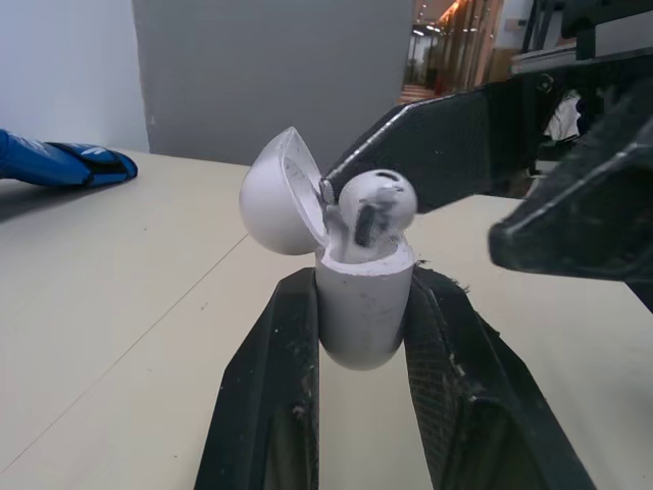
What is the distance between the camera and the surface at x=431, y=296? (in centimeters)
7.5
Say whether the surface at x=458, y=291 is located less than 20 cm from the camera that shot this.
yep
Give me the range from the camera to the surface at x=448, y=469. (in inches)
2.6
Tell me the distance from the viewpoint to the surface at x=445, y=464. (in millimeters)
66
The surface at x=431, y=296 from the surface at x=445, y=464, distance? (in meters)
0.028
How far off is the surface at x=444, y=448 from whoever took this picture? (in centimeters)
6.6
